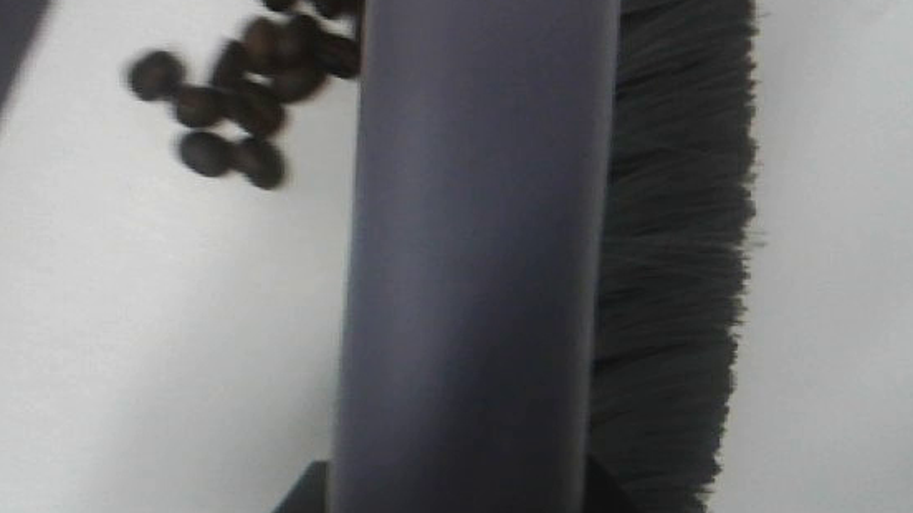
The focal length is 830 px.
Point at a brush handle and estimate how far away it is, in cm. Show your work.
Pixel: (455, 482)
Edge pixels: (346, 320), (589, 338)
Apparent size = sqrt((589 - 346)^2 + (338 - 320)^2) = 244 px
True size: about 2.8 cm
Depth = focal length * true size / apparent size = 830 * 2.8 / 244 = 9.5 cm
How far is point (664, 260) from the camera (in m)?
0.153
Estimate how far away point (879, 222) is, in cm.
16.2
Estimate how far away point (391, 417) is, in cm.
9.1
